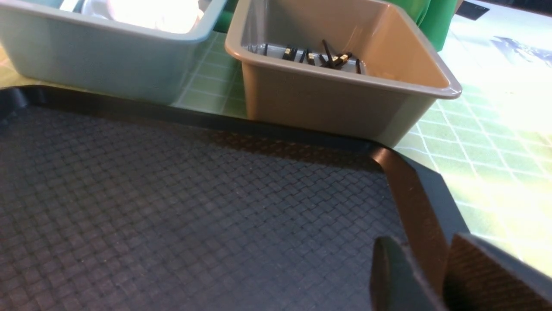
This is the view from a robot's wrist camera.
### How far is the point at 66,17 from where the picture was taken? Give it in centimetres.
33.5 cm.

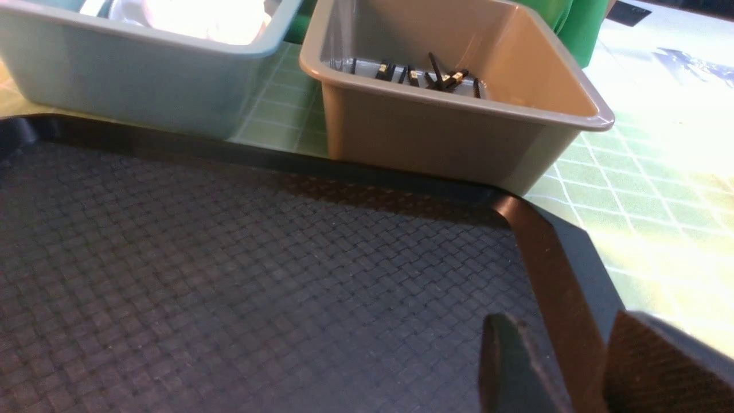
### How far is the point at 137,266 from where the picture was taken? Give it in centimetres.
29.3 cm.

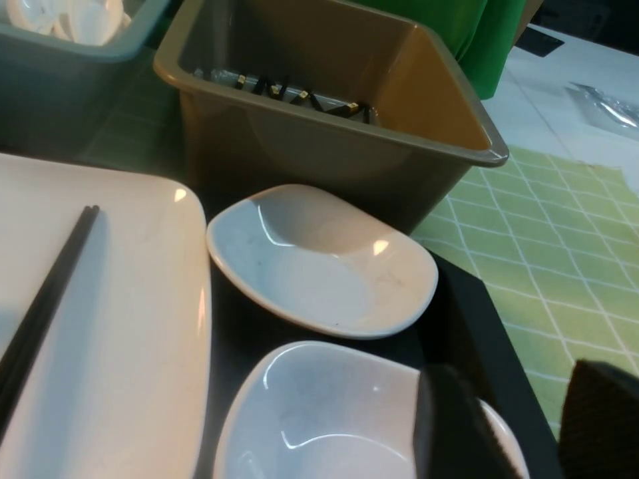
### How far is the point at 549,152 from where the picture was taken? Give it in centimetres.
65.4 cm.

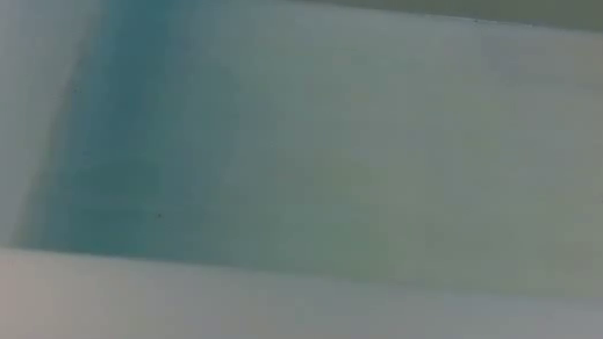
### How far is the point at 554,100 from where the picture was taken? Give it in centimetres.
53.3 cm.

